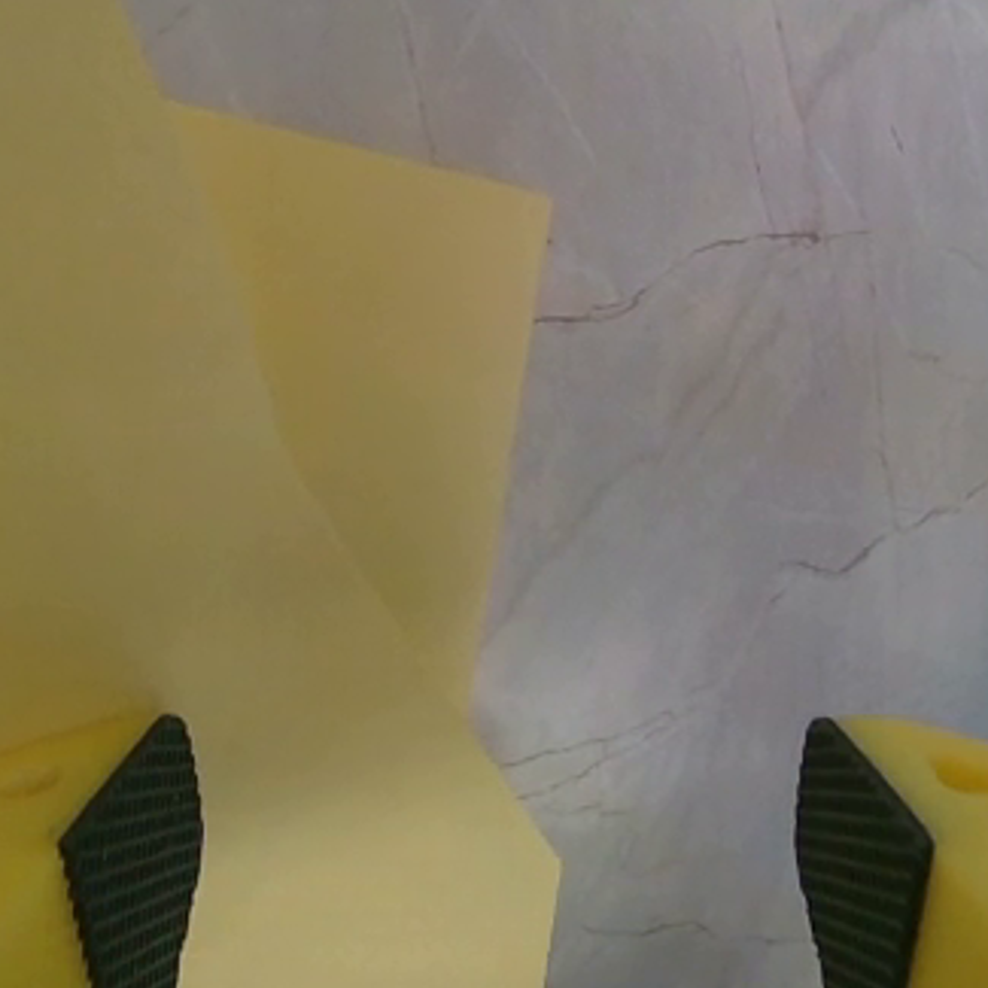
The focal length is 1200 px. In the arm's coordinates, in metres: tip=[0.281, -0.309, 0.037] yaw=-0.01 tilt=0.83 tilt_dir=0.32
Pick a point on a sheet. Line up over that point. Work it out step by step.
Sheet: pixel (47, 360)
Spot straight below the gripper: (329, 693)
Error right in the picture ~ -0.023 m
Error up in the picture ~ 0.035 m
Picture right, in the arm's axes = (cos(yaw), sin(yaw)) = (cos(-0.01), sin(-0.01)) = (1.000, -0.010)
Picture up, in the arm's axes = (-sin(yaw), cos(yaw)) = (0.010, 1.000)
Move = error right * picture right + error up * picture up = -0.023 * (1.000, -0.010) + 0.035 * (0.010, 1.000) = (-0.023, 0.035) m
New position = tip + move = (0.281, -0.309) + (-0.023, 0.035) = (0.258, -0.274) m
Distance to move = sqrt((-0.023)**2 + 0.035**2) = 0.042 m
Lined up before moving (within 0.02 m)? 0.042 >= 0.02, so no
